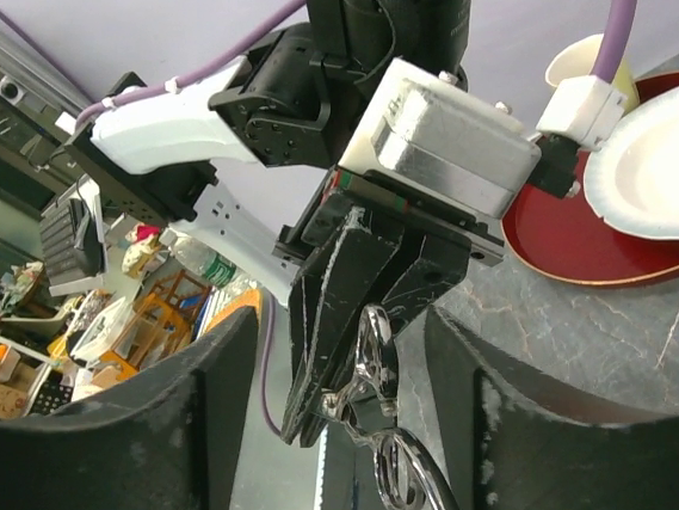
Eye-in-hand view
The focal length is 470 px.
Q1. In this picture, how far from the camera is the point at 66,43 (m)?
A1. 0.743 meters

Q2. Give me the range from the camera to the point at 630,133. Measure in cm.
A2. 52.1 centimeters

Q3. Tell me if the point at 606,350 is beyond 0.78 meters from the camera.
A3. No

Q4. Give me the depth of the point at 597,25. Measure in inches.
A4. 25.6 inches

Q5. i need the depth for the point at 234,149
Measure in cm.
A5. 31.6 centimeters

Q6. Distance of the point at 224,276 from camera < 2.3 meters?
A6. Yes

